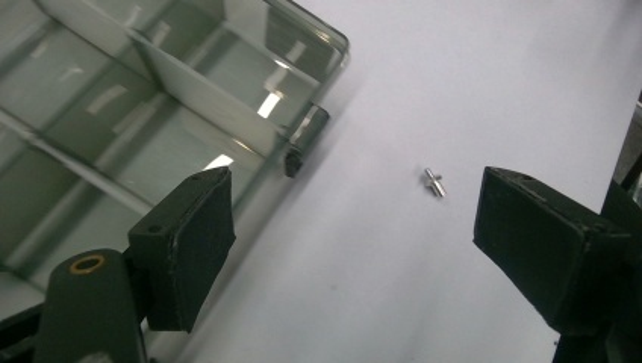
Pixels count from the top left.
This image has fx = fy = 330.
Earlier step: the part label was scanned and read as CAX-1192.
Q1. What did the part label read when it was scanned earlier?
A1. The part label read CAX-1192.

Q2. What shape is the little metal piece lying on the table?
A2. A short rod with a crosspiece

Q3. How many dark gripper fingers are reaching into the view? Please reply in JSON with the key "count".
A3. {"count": 2}

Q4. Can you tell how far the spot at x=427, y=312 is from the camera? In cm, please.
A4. 16.1 cm

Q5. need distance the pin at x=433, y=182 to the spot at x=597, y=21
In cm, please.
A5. 18.2 cm

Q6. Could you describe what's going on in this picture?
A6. Two dark gripper fingers reach in from the left and right over a pale, smooth surface. A small silvery metal piece lies between them, and a clear tray divided into compartments sits at the upper left. The view is slightly blurry.

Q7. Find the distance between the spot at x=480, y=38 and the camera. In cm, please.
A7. 20.4 cm

